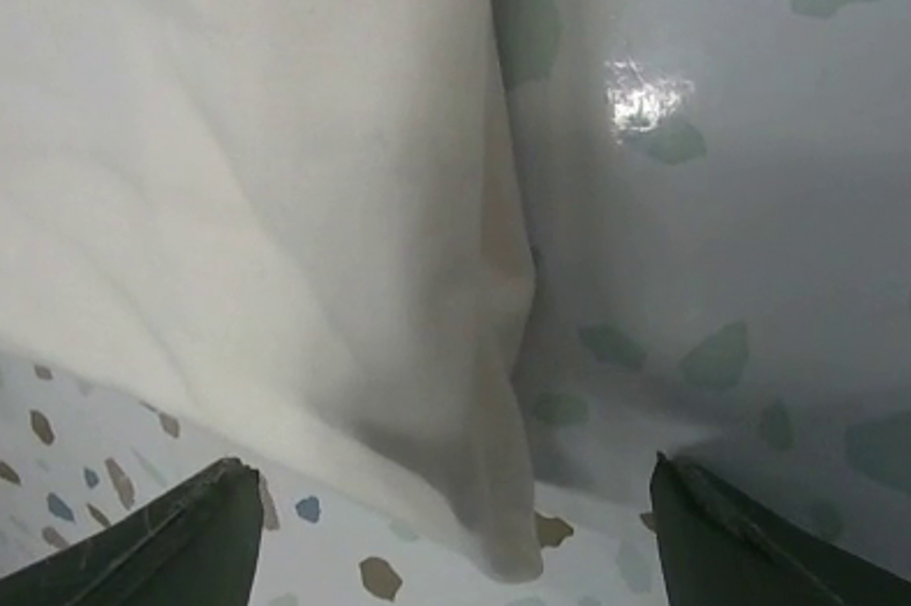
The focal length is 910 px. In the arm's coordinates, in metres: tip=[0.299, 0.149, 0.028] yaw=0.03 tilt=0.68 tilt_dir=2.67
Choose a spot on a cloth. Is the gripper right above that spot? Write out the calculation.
Cloth: at (107, 86)
Spot straight below the gripper: (453, 475)
Error right in the image ≈ -0.092 m
Error up in the image ≈ 0.046 m
Image right, in the arm's axes = (cos(yaw), sin(yaw)) = (cos(0.03), sin(0.03)) = (1.000, 0.030)
Image up, in the arm's axes = (-sin(yaw), cos(yaw)) = (-0.030, 1.000)
Move = error right × image right + error up × image up = -0.092 × (1.000, 0.030) + 0.046 × (-0.030, 1.000) = (-0.093, 0.043) m
New position = tip + move = (0.299, 0.149) + (-0.093, 0.043) = (0.206, 0.192) m
Distance to move = √((-0.093)² + 0.043²) = 0.102 m
Lined up (within 0.02 m)? 0.102 ≥ 0.02, so no
